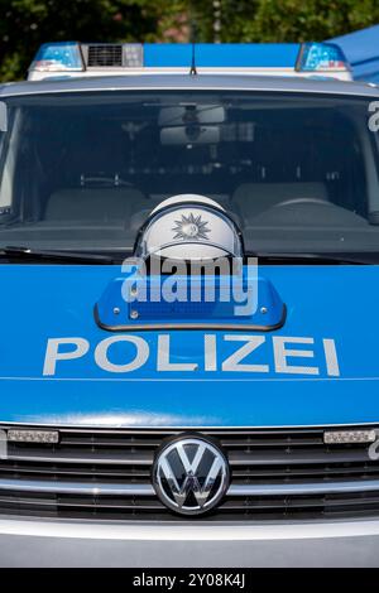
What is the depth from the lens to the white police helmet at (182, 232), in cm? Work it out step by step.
Opposite edges: (135, 242), (243, 242)
True span across the view ≈ 34.3 cm
Span in pixels = 243 - 135 = 108 px
Focal length ≈ 2350 px
Distance = focal length * true span / span in pixels = 2350 * 34.3 / 108 = 746.3 cm
